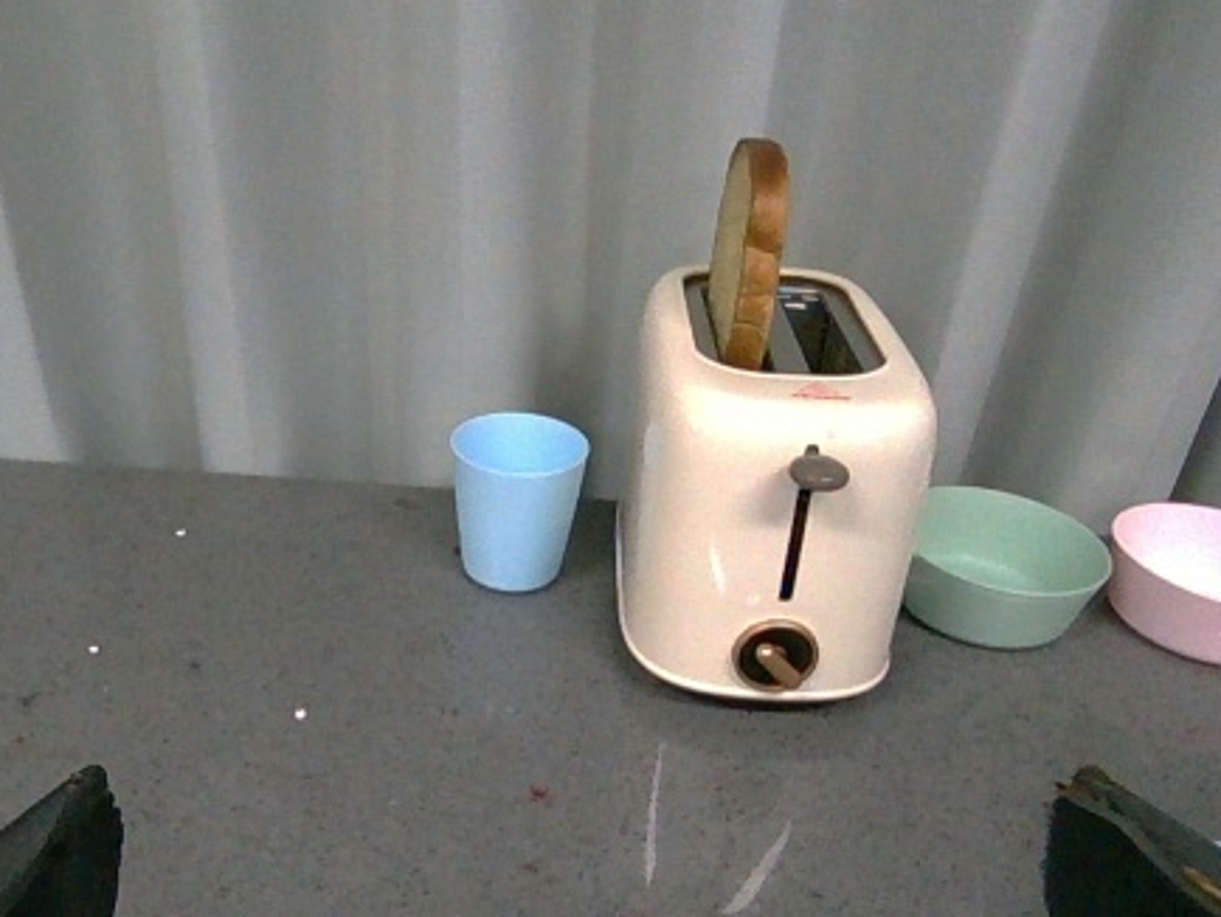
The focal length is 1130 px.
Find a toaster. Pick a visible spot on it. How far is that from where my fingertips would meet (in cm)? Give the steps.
Where the fingertips would meet: pixel (575, 810), depth ≈ 10.2 cm
Toaster: pixel (775, 493), depth ≈ 49.4 cm
Forward = object depth − fingertip depth = 49.4 − 10.2 = 39.2 cm
Right of the fingertips ≈ 12.2 cm
Down from the fingertips ≈ -5.7 cm
Distance = √(forward² + right² + down²) = √(39.2² + 12.2² + (-5.7)²) = 41.4 cm
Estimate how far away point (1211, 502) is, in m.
0.732
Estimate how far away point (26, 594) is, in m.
0.637
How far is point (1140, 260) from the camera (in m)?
0.651
